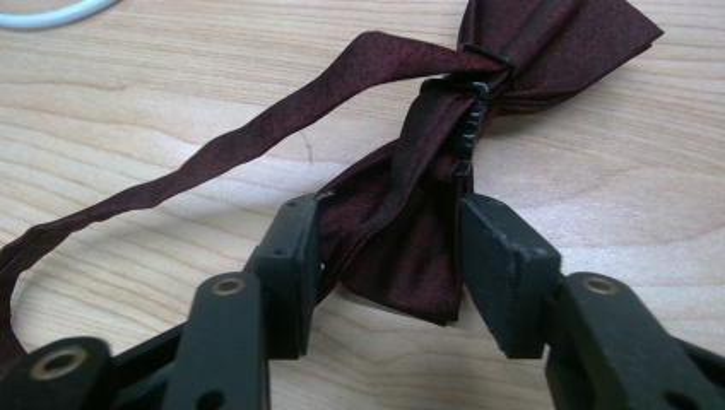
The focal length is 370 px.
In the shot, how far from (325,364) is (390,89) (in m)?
0.094

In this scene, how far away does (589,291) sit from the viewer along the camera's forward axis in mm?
64

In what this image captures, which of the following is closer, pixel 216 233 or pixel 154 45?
pixel 216 233

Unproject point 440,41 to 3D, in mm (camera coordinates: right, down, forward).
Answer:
(29, -60, 135)

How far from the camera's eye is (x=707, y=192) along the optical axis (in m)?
0.108

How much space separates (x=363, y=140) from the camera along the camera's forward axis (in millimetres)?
129

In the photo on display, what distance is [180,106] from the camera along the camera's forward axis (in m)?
0.146

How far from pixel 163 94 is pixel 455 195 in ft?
0.408

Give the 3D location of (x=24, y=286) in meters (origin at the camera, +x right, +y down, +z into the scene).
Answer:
(-0.123, 0.030, 0.135)

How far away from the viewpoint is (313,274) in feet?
0.280

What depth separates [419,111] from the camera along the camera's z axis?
0.296 feet

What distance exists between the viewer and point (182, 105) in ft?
0.477

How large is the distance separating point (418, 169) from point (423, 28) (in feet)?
0.254

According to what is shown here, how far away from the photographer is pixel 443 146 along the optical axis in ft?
0.297

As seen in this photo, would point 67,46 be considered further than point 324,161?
Yes

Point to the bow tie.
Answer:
(402, 248)

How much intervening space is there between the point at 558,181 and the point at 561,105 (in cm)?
2.7
